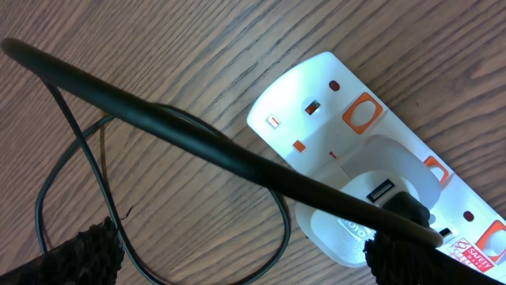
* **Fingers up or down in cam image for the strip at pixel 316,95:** Up.
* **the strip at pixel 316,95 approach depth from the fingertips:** 3 inches.
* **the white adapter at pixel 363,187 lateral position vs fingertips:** 2 inches right.
